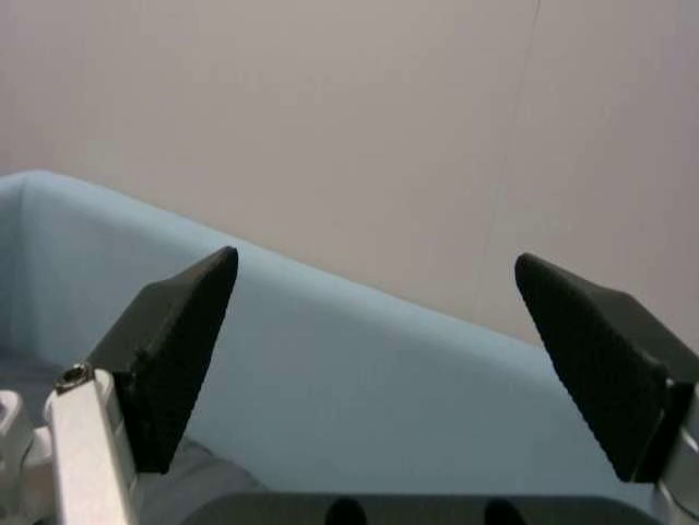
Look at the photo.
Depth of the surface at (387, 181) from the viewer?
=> Approximately 78.4 cm.
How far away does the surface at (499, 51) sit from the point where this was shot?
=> Estimated at 69.4 cm.
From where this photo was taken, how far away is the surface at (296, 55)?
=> The surface at (296, 55) sits about 80.2 cm away.
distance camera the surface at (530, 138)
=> About 69.7 cm.
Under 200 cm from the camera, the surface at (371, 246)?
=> Yep.
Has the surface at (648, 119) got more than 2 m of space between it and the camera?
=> Nope.
